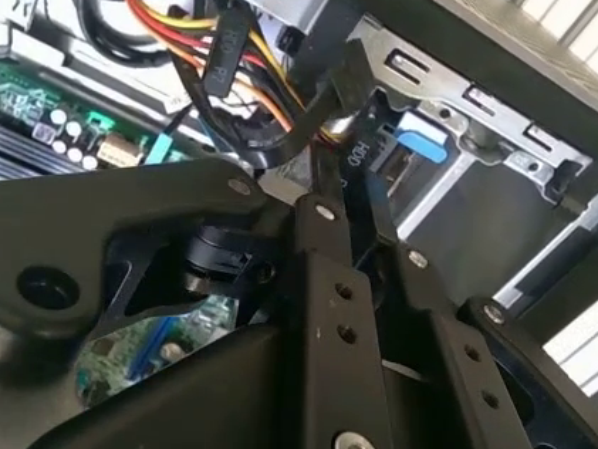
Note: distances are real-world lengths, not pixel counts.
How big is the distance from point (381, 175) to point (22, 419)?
0.450 ft

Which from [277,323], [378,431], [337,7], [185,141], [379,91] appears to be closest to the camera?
[378,431]

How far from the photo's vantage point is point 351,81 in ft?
0.45

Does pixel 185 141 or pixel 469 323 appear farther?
pixel 185 141

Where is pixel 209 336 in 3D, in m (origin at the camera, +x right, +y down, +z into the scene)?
(-0.067, 0.084, 0.429)

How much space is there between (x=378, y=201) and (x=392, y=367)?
0.06 meters

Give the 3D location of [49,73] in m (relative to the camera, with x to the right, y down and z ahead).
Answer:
(-0.140, -0.085, 0.315)

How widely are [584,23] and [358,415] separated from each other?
1.015 feet

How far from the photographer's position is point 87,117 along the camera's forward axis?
0.32 metres

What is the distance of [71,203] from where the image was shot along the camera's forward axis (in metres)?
0.09

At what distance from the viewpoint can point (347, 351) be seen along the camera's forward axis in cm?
8.0

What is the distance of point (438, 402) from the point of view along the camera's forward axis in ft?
0.28

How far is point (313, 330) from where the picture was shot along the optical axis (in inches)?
3.18

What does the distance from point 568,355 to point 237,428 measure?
0.47 m

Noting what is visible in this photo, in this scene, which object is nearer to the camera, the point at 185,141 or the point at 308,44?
the point at 308,44

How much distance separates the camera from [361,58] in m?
0.14

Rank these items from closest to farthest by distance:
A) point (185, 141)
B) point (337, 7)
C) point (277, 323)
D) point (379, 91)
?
point (277, 323)
point (337, 7)
point (379, 91)
point (185, 141)

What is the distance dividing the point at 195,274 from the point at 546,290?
0.13m

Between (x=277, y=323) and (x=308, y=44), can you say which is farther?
(x=308, y=44)

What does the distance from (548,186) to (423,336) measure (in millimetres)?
105

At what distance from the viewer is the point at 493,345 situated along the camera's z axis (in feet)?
0.35

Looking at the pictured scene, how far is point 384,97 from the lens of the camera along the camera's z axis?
17.1 cm

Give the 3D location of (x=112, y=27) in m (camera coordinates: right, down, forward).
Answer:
(-0.102, -0.108, 0.305)
